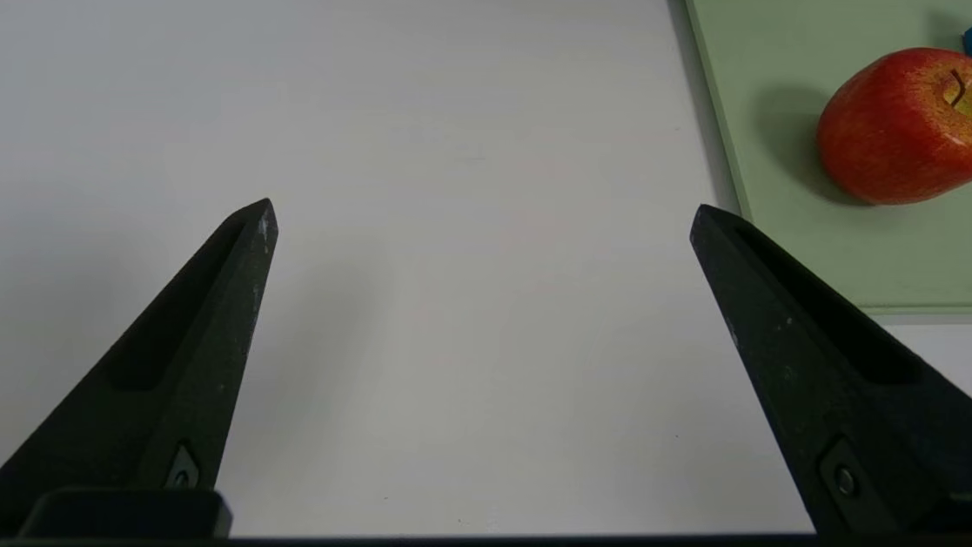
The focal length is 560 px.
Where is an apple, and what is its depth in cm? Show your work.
Position in the image: (908, 125)
Opposite edges: (908, 49), (908, 202)
Apparent size = 202 − 49 = 153 px
Physical size ≈ 7.7 cm
Distance = focal length × physical size ÷ apparent size = 560 × 7.7 ÷ 153 = 28.2 cm
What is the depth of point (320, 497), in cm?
23.7
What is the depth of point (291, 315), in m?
0.266
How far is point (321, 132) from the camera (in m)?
0.306
